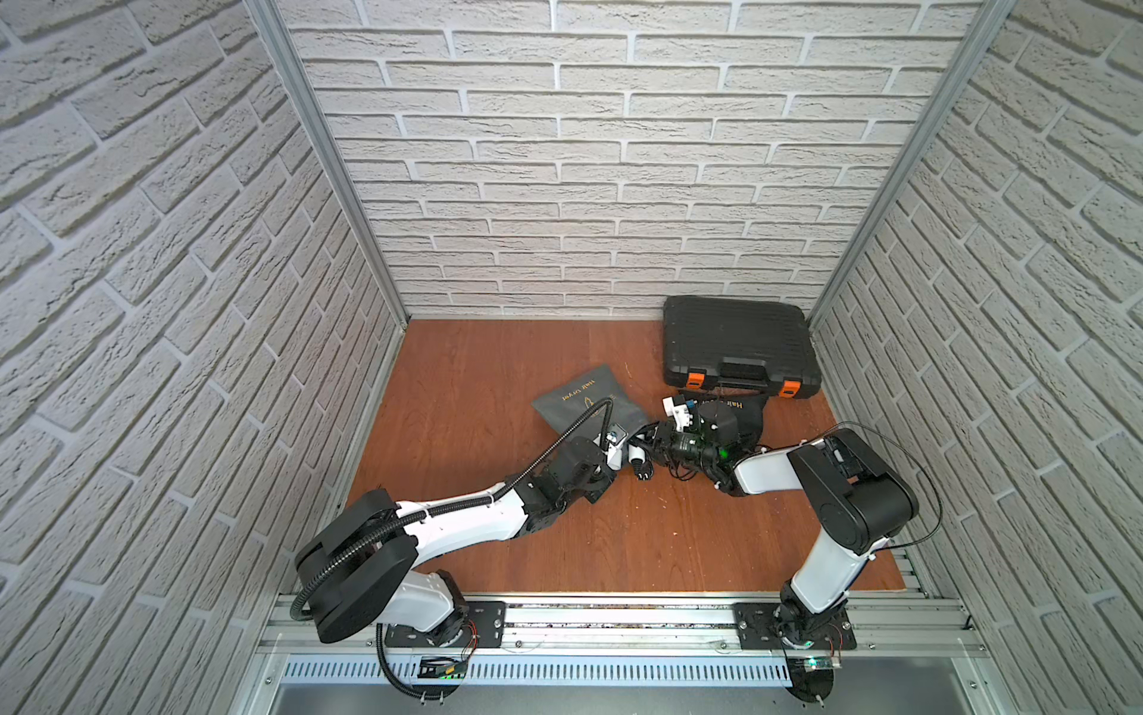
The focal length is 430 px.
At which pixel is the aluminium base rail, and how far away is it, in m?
(597, 644), 0.748 m
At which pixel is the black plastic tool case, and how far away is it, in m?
(776, 348), 1.069 m
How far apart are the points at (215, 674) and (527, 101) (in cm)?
108.1
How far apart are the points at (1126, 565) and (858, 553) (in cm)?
35.8
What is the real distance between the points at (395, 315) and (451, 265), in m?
0.237
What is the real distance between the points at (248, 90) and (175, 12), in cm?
13.3
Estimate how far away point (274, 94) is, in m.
0.759
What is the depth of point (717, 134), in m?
0.874
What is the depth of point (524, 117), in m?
0.854
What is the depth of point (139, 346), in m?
0.521
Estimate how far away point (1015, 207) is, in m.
0.677
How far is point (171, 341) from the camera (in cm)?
56.2
